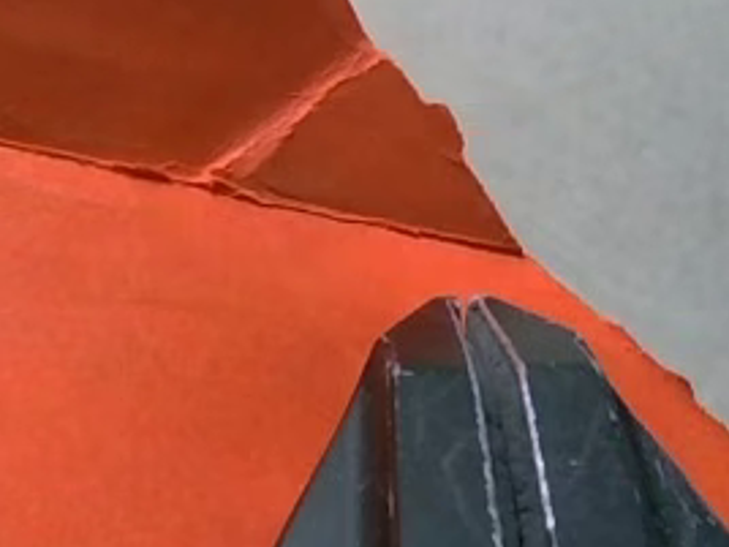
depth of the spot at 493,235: 12.2 cm
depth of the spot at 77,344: 10.0 cm
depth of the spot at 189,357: 10.3 cm
